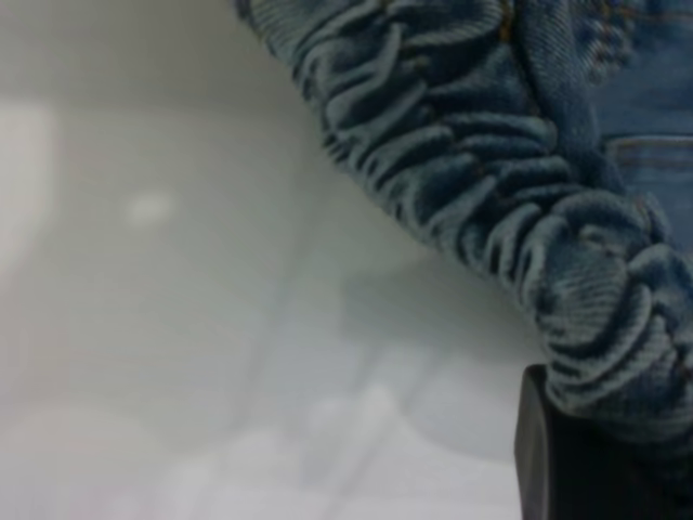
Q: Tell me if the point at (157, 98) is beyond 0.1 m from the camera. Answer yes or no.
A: yes
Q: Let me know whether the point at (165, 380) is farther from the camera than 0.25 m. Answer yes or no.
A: no
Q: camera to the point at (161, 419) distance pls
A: about 0.193 m
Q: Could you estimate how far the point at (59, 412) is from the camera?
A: about 0.182 m
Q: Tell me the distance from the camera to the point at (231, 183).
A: about 0.182 m
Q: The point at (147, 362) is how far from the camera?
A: about 0.188 m
